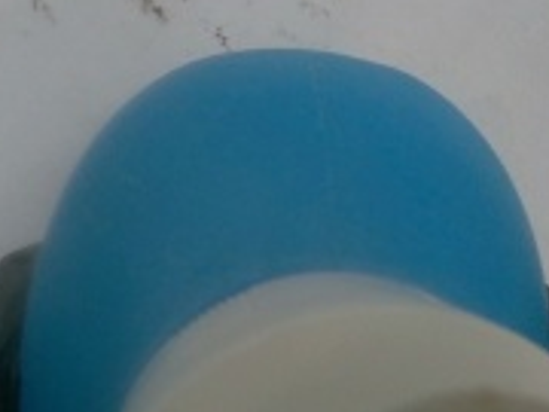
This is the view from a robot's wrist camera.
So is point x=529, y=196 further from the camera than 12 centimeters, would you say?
yes

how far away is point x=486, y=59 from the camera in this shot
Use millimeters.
It's 246 millimeters away.

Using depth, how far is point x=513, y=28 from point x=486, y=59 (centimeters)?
Approximately 1.4 centimeters.

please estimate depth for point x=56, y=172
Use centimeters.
Estimated at 22.5 centimeters.

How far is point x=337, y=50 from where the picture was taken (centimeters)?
Maybe 23.7 centimeters.

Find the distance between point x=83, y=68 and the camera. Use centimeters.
22.4 centimeters from the camera.

